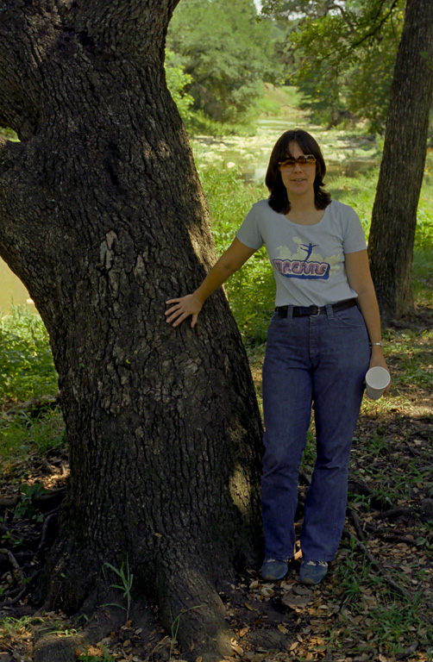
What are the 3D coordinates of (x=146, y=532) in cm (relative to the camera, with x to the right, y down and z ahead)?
(-32, 92, 290)

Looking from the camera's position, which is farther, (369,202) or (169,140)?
(369,202)

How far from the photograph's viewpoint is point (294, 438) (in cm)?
298

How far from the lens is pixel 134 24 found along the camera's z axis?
3102mm

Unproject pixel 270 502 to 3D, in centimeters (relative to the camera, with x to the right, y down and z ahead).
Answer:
(26, 82, 303)

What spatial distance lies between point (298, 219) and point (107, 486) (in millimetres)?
1523

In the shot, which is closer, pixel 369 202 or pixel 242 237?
pixel 242 237

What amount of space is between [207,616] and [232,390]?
104 cm

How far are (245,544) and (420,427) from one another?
1.93 m

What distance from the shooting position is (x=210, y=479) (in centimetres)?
302

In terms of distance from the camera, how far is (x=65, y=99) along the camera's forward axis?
3.04 metres

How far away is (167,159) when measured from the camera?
10.4ft

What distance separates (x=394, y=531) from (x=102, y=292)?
1.95m

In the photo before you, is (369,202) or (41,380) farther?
(369,202)

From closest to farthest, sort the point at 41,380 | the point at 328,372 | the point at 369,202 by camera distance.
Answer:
the point at 328,372
the point at 41,380
the point at 369,202

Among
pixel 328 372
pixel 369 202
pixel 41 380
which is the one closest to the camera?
pixel 328 372

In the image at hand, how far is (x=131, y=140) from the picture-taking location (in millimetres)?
3084

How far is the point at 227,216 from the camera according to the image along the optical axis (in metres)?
11.1

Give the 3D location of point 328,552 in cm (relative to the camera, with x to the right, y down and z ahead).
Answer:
(54, 106, 305)

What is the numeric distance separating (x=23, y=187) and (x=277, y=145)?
1210 mm

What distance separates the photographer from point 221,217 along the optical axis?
1100cm

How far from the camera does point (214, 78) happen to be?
1446 inches

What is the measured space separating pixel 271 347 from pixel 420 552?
4.24ft
